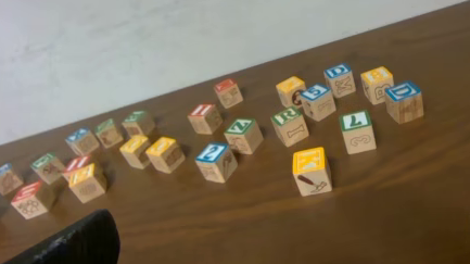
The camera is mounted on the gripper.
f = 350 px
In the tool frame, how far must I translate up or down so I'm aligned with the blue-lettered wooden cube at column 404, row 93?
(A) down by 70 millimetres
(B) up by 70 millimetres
A
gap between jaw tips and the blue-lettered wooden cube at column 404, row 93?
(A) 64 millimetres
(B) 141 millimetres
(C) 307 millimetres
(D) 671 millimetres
C
